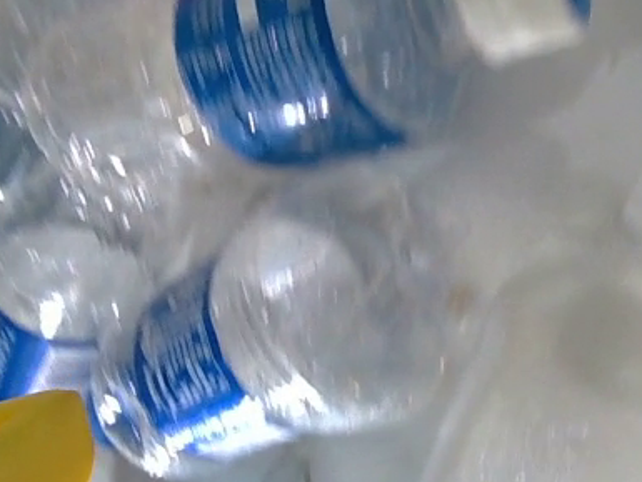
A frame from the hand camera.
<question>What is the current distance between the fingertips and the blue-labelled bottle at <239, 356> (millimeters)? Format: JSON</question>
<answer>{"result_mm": 66}</answer>
